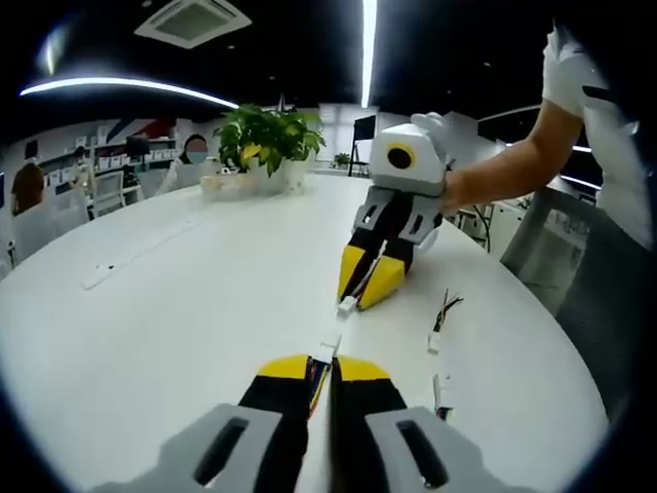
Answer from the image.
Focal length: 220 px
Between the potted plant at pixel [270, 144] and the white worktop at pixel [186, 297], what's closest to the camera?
The white worktop.
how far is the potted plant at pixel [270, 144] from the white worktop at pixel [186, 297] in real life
54.6 centimeters.
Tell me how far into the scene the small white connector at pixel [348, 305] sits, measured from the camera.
16.9 centimeters.
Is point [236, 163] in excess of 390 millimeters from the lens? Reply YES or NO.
YES.
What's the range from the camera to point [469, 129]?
363.9 centimeters.
